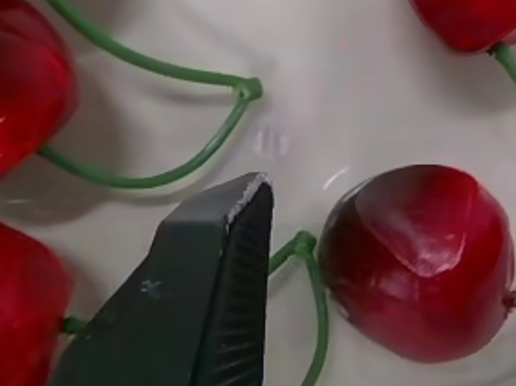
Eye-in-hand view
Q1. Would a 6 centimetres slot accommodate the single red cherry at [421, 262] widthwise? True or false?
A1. True

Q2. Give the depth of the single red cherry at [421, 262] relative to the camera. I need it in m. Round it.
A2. 0.10 metres

